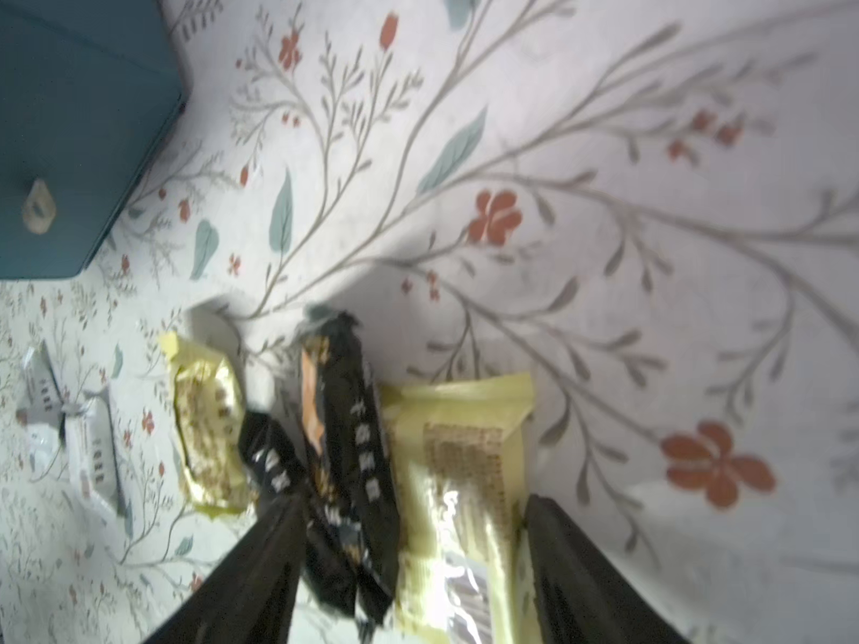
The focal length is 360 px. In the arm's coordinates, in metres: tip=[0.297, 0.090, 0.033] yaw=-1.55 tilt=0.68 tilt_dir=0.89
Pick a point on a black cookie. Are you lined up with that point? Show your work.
Black cookie: pixel (355, 446)
Going straight down, the gripper lands at: (423, 513)
Offset right in the picture ≈ -0.016 m
Offset up in the picture ≈ 0.017 m
Picture right, in the arm's axes = (cos(yaw), sin(yaw)) = (cos(-1.55), sin(-1.55)) = (0.021, -1.000)
Picture up, in the arm's axes = (-sin(yaw), cos(yaw)) = (1.000, 0.021)
Move = offset right × picture right + offset up × picture up = -0.016 × (0.021, -1.000) + 0.017 × (1.000, 0.021) = (0.017, 0.016) m
Goal = tip + move = (0.297, 0.090) + (0.017, 0.016) = (0.314, 0.106) m
Length of the move = √(0.017² + 0.016²) = 0.023 m
Lined up (within 0.02 m)? 0.023 ≥ 0.02, so no
